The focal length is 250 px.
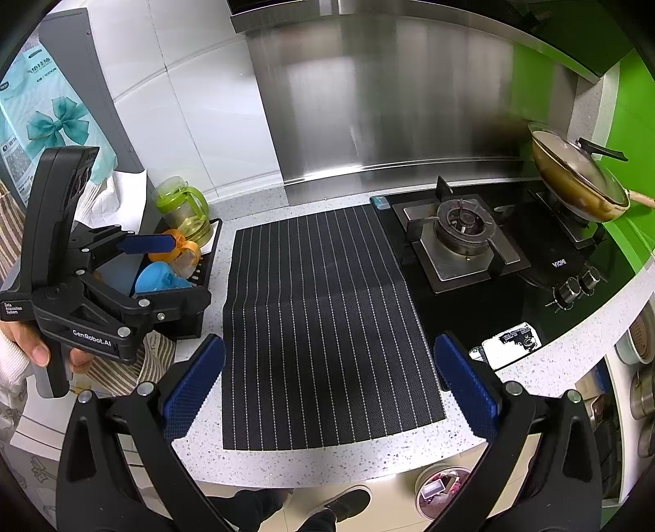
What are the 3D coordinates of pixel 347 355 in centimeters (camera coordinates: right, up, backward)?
(2.7, -12.6, -33.6)

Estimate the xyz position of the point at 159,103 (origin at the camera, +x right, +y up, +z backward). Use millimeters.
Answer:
(-327, 315, -330)

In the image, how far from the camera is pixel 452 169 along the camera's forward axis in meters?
0.535

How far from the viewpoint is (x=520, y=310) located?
0.320 meters

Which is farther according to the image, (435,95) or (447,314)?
(435,95)

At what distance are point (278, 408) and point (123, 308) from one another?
0.260 meters

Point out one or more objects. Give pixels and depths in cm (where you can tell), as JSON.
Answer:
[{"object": "blue cup", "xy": [159, 278], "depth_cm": 35.1}, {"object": "green-lidded jug", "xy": [184, 213], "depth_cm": 46.5}, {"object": "small round bin", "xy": [442, 490]}, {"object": "black rack", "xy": [188, 329], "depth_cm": 38.4}, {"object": "small teal block", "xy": [379, 202], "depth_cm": 52.4}, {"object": "white sticker", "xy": [512, 344], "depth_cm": 29.0}]

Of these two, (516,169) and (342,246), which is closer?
(342,246)

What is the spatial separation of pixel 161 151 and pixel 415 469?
711 mm

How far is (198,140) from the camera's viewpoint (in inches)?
16.38

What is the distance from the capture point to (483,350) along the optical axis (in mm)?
297

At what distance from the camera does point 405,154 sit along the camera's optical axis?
511 mm

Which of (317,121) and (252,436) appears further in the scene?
(317,121)

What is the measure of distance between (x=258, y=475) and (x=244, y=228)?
478 millimetres

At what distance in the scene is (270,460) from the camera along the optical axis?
0.817 ft

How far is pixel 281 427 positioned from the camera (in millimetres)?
279

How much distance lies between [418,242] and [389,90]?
307 millimetres

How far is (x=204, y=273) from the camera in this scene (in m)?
0.466
